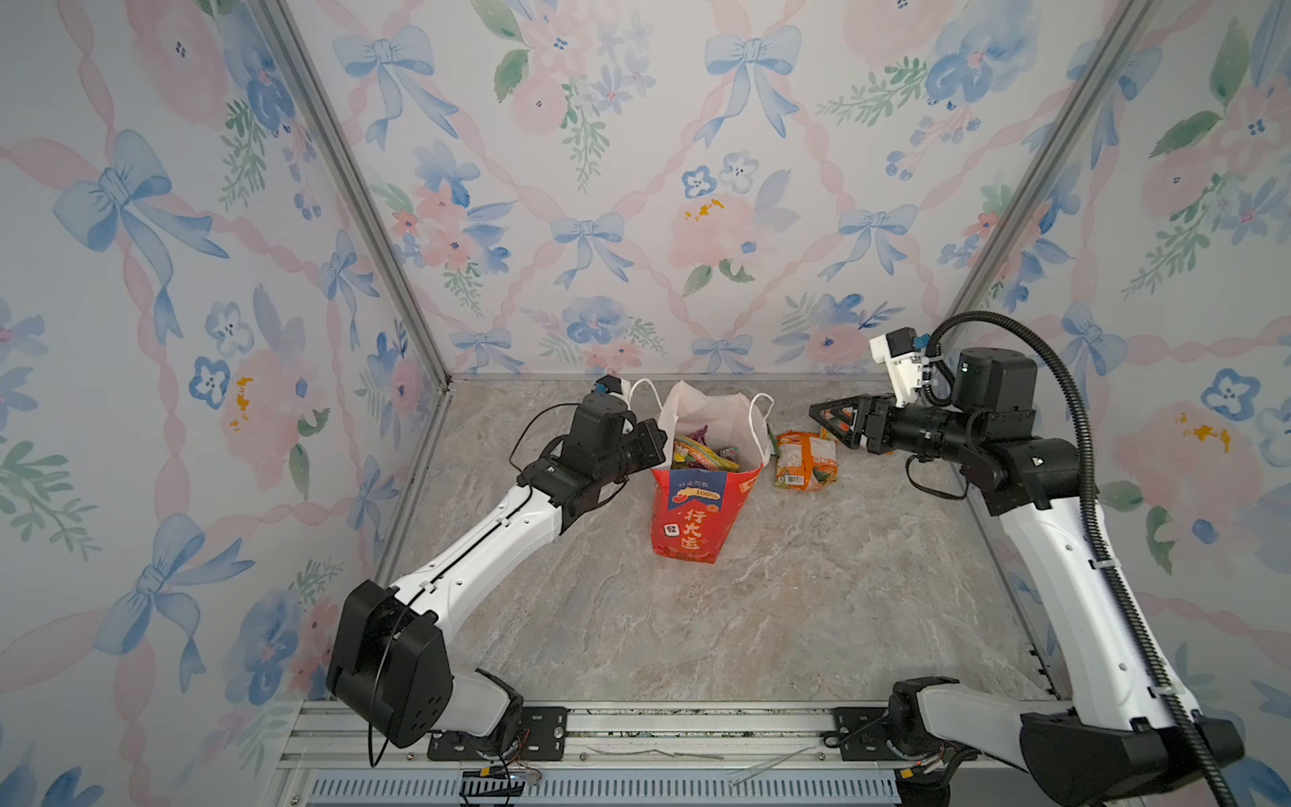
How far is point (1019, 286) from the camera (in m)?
0.949
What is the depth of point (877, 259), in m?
1.030
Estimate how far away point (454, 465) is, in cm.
107.1
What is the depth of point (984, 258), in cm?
100.1
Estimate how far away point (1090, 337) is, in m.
0.790
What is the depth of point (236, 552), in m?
0.640
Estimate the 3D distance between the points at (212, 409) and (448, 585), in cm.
40.7
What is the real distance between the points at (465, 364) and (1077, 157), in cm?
126.7
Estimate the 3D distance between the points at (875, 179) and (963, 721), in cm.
85.8
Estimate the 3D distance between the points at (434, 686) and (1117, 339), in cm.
99.0
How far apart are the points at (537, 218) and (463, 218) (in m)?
0.140
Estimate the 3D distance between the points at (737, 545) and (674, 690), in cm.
28.2
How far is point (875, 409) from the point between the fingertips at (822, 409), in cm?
10.2
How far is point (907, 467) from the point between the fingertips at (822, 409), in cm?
13.0
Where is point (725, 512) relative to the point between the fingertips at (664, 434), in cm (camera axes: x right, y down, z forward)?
9.6, 12.3, -1.2
